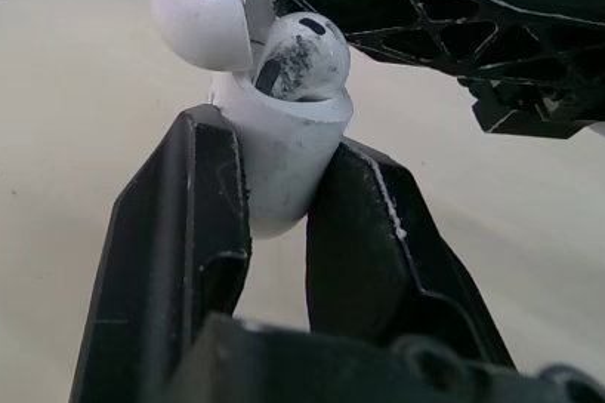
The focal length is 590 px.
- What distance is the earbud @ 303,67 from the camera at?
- Around 79 mm.
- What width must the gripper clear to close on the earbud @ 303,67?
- Close to 13 mm.
